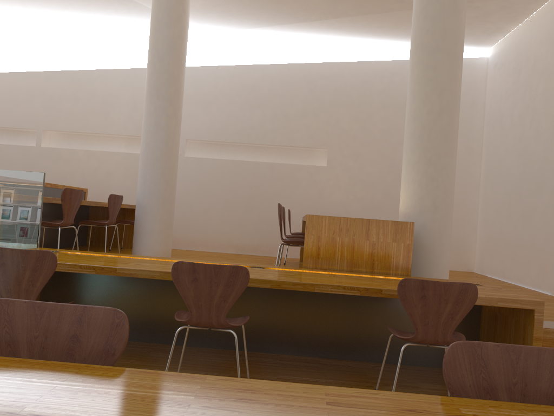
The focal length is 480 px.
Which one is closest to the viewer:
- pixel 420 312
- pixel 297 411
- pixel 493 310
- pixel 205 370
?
pixel 297 411

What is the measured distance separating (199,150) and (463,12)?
446 centimetres

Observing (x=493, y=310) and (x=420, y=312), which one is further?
(x=493, y=310)

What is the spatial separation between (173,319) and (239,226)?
3.75m

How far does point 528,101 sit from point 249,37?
12.9ft

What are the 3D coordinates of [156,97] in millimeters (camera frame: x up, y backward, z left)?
(1207, -5258, 1325)

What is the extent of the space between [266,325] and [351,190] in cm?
401

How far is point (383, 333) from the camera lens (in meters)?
3.30

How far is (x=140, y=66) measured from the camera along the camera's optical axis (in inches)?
289

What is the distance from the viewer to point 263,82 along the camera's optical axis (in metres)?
7.13

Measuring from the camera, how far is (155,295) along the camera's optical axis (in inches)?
133

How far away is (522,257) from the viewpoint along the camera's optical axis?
18.0 ft

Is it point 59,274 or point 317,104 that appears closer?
point 59,274

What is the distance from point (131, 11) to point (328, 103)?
306 centimetres

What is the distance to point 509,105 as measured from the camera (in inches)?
242

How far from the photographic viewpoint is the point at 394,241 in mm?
3371

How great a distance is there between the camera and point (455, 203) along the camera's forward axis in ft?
22.8

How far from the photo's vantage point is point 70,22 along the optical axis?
7.15 m

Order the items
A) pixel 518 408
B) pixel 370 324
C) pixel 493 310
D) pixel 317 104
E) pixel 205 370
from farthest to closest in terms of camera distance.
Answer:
pixel 317 104, pixel 370 324, pixel 493 310, pixel 205 370, pixel 518 408

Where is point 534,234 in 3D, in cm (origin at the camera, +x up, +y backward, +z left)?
(-29, -526, -282)

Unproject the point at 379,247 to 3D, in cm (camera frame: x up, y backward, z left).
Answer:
(-28, -337, -72)

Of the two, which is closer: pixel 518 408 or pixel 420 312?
pixel 518 408

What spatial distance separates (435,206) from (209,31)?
4.74 metres
